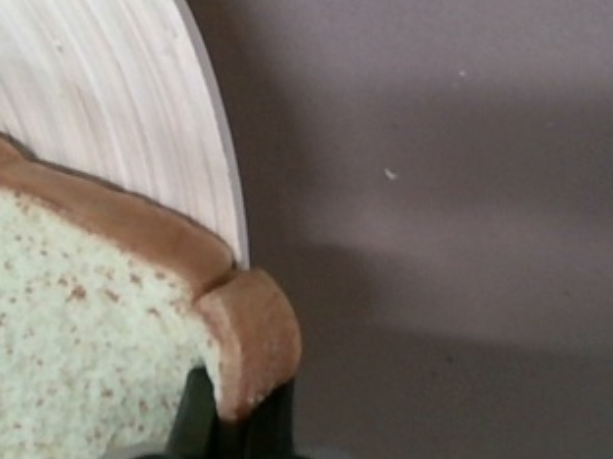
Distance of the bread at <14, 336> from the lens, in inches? Depth: 6.6in.
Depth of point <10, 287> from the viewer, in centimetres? 16.5cm.
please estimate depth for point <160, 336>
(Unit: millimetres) Approximately 152mm.
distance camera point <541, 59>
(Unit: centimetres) About 18.6cm.
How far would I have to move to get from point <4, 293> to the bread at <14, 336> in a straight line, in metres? Looks like 0.010m.
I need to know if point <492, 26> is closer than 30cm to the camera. Yes
